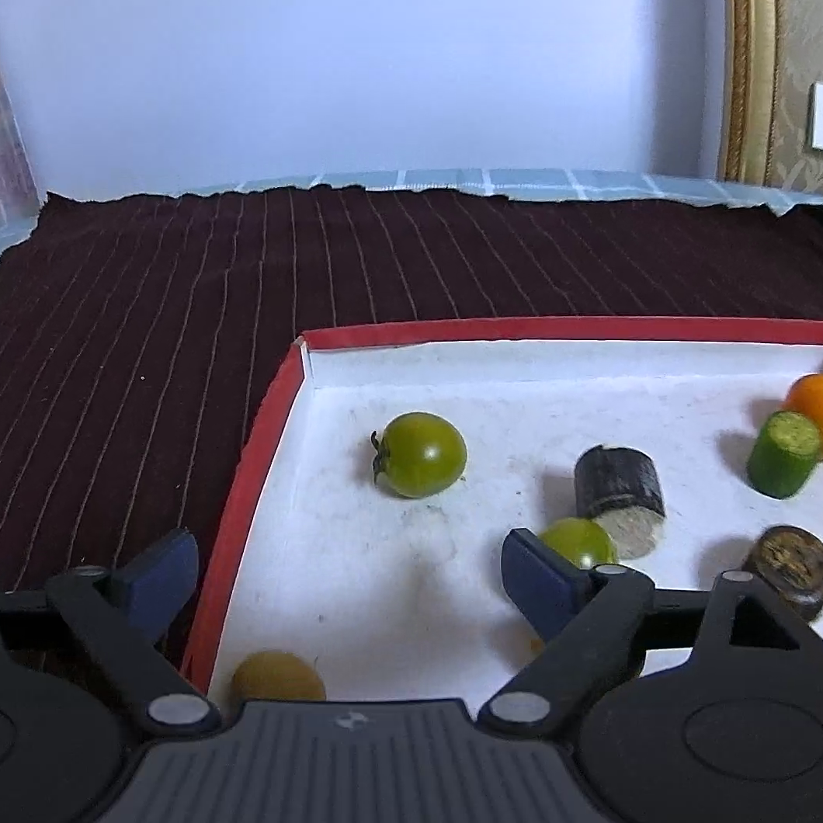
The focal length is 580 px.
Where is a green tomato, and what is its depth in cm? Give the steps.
Pixel: (423, 455)
Edges: (374, 457), (466, 452)
Size in pixels = sqrt((466 - 374)**2 + (457 - 452)**2) = 92 px
Real size ~ 3.6 cm
Depth = focal length * real size / size in pixels = 580 * 3.6 / 92 = 22.7 cm
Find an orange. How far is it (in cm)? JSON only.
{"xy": [815, 395], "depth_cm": 20.5}
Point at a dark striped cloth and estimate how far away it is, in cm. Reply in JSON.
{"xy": [82, 412], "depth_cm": 30.9}
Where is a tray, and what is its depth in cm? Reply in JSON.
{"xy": [380, 588], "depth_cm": 20.4}
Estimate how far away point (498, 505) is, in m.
0.228
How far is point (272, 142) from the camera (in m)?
0.858
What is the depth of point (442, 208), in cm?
48.1
